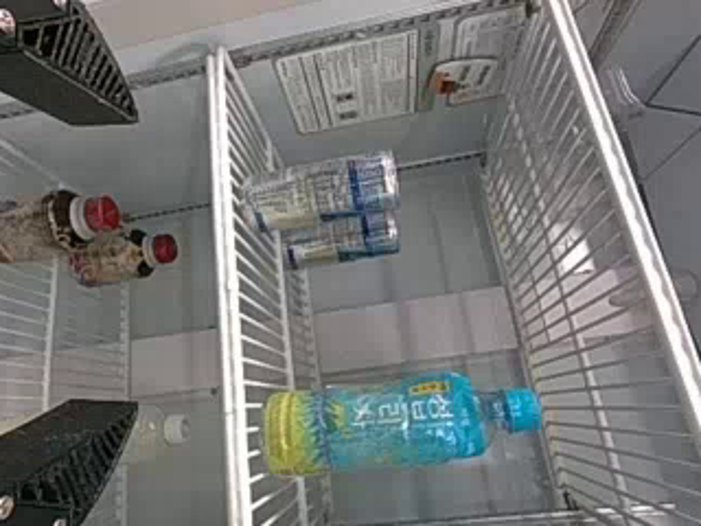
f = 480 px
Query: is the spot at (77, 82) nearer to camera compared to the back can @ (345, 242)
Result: Yes
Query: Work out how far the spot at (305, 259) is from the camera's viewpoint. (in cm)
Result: 53.3
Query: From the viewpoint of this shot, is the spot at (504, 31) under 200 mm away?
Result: No
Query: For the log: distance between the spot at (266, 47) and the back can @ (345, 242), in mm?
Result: 212
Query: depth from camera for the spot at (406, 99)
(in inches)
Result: 21.7
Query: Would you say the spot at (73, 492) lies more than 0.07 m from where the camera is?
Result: Yes
